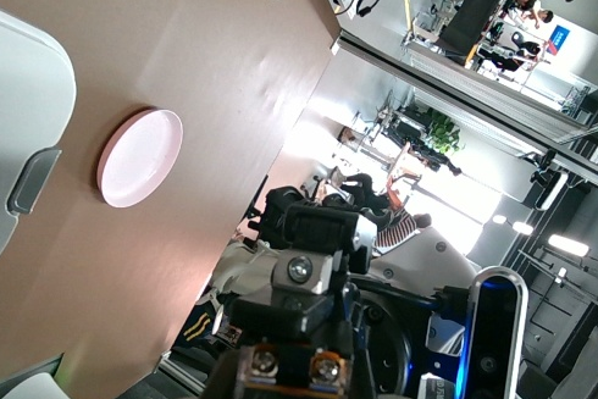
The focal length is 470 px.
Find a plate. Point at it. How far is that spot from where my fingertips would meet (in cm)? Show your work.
Where the fingertips would meet: pixel (296, 376), depth ≈ 16.4 cm
Plate: pixel (139, 156), depth ≈ 81.4 cm
Ahead = object depth - fingertip depth = 81.4 - 16.4 = 65.0 cm
Right of the fingertips ≈ -31.1 cm
Down from the fingertips ≈ -13.4 cm
Distance = √(ahead² + right² + down²) = √(65.0² + (-31.1)² + (-13.4)²) = 73.3 cm
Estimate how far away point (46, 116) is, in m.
0.389
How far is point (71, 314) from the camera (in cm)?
89.2
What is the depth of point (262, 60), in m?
1.067
